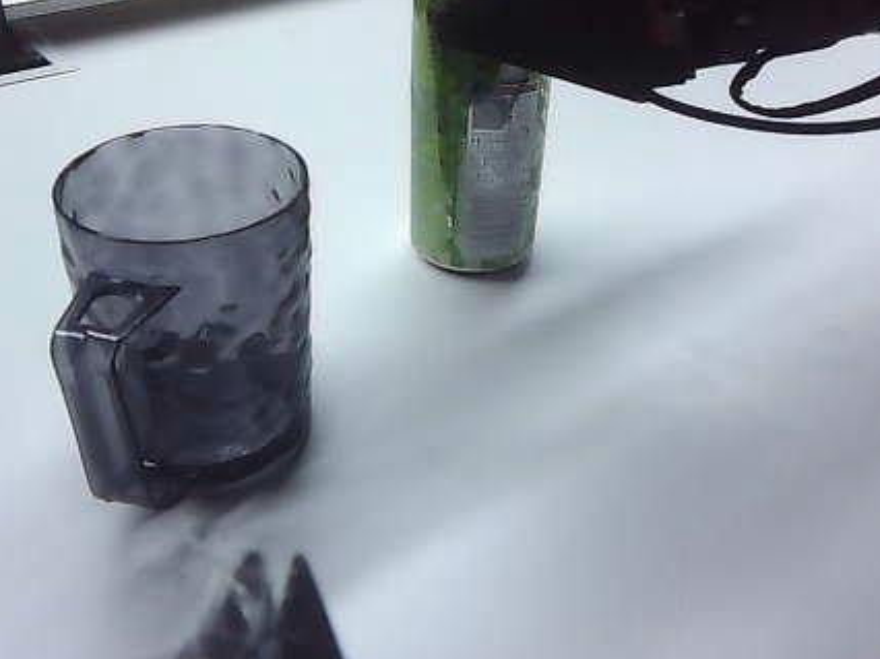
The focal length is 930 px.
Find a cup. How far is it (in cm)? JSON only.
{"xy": [182, 358], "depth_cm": 26.5}
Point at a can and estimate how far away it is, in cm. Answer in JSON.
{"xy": [476, 106], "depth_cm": 36.0}
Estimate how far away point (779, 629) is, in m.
0.257
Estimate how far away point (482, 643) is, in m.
0.254
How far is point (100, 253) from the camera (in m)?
0.252
